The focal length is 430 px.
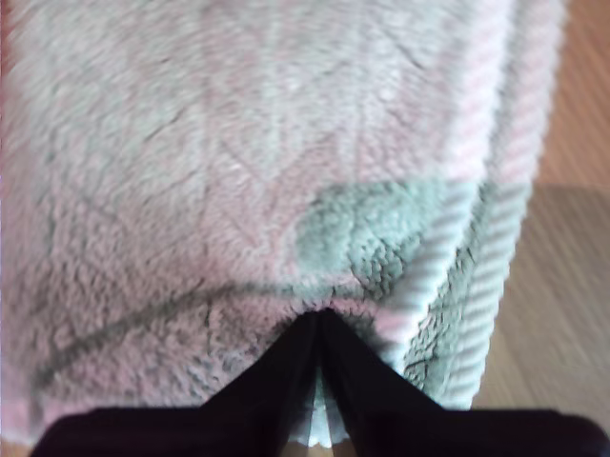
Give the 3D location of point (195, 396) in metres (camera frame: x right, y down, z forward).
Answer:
(-0.035, 0.050, 0.131)

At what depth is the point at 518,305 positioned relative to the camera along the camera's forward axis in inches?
5.16

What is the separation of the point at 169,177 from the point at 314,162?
0.042 meters

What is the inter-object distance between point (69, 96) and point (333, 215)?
8.1cm

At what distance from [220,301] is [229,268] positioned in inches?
0.41

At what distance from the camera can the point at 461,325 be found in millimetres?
130

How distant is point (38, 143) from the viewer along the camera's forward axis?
0.123 m

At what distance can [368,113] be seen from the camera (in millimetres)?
123

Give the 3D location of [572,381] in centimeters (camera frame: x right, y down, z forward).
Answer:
(8.0, 4.6, 13.3)

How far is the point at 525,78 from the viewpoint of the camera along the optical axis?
0.122 metres

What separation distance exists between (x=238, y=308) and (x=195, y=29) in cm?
8.0

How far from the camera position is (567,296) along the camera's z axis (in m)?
0.130

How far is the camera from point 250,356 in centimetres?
12.9

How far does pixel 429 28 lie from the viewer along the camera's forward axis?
0.394 feet

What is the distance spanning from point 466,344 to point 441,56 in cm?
8.4

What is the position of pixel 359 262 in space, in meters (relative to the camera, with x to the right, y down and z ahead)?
(0.014, 0.009, 0.126)

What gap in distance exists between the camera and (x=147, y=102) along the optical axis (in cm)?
12.3

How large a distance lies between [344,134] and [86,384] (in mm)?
107
